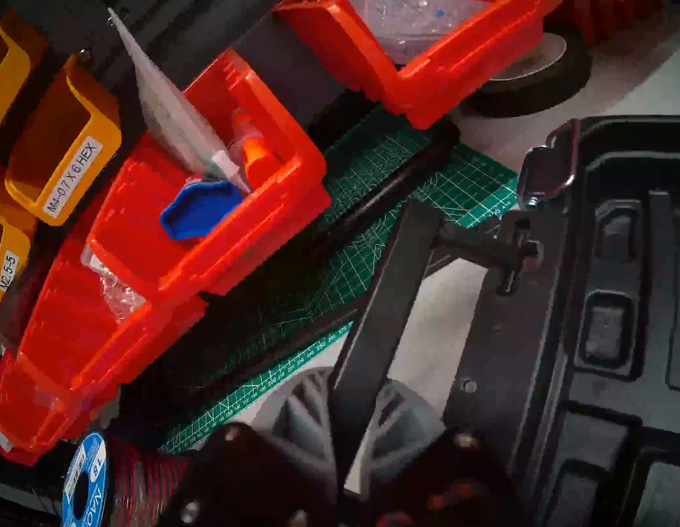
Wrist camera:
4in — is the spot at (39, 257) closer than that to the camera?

No

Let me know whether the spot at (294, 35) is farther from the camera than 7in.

Yes

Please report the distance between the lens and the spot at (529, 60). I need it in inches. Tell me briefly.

Seen from the camera, the spot at (529, 60) lies at a depth of 9.2in.

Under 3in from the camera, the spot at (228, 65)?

No

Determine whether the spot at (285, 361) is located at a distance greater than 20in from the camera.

No

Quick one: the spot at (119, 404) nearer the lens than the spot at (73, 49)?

No

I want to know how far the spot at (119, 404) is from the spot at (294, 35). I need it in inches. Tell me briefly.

Measured in 3D, the distance from the spot at (119, 404) to the spot at (294, 35) is 14.5in.

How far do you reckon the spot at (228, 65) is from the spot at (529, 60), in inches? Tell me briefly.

The direct distance between the spot at (228, 65) and the spot at (529, 60) works out to 9.1in.

